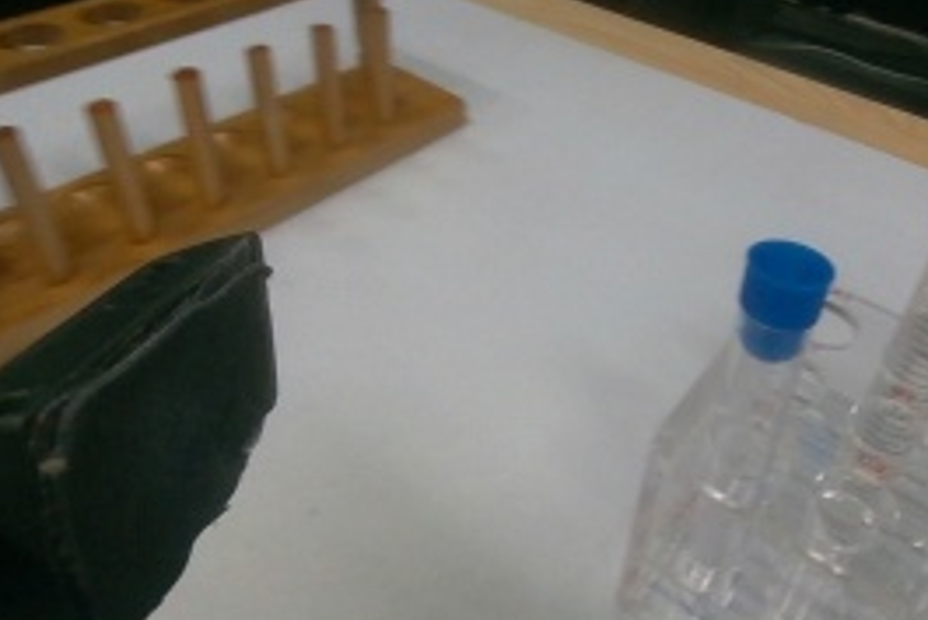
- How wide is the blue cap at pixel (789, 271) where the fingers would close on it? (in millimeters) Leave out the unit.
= 14
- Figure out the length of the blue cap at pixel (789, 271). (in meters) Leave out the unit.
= 0.023
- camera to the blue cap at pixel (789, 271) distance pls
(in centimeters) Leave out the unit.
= 14.1
